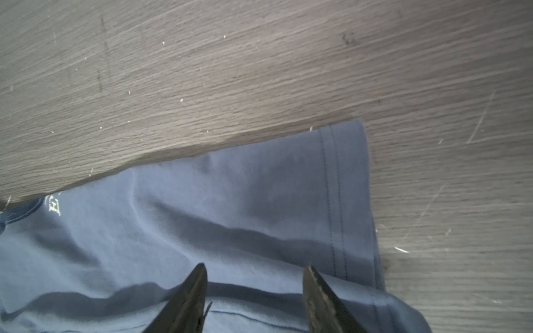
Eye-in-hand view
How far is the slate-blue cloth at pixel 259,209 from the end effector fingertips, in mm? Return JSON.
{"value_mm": 43}

